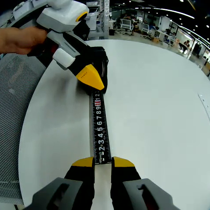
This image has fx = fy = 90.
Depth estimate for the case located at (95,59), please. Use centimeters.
16
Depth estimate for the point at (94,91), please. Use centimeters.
18
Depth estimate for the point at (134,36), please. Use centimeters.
307
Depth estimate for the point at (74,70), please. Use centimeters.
13
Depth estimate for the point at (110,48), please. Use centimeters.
37
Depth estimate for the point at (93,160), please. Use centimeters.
9
